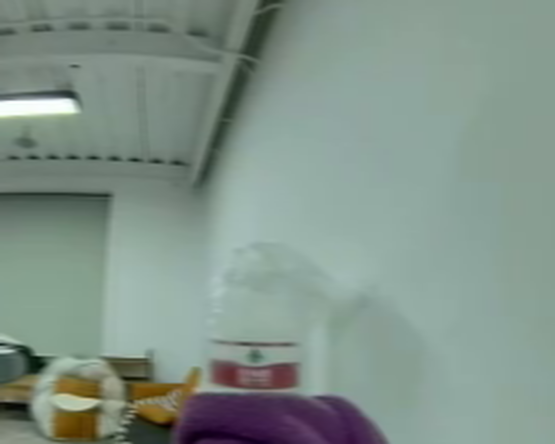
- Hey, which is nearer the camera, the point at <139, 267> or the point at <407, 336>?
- the point at <407, 336>
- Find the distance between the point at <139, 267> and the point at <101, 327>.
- I get 0.78m.
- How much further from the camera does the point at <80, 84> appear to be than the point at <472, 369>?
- It's 1.65m deeper.
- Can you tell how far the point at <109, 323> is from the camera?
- Its depth is about 2.75m.
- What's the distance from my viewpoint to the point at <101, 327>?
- Depth: 2.85m.
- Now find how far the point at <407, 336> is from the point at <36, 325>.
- Around 3.54m.
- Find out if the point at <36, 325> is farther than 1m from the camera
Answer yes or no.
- yes
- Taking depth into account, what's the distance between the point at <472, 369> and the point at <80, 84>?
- My estimate is 2.67m.
